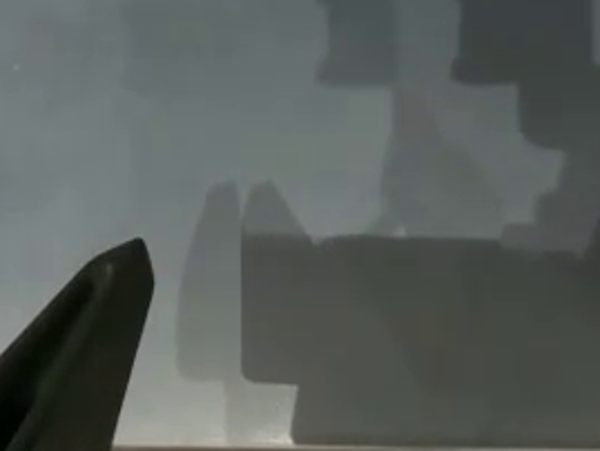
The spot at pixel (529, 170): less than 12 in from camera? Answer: Yes
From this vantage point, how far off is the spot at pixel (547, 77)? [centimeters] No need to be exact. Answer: I'd say 17 cm.
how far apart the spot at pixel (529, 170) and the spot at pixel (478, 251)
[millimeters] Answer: Straight line: 22 mm.
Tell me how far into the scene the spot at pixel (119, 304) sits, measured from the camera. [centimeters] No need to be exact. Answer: Looks like 12 cm.
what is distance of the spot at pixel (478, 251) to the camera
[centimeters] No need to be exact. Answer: About 17 cm.
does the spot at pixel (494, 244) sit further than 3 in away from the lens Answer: Yes
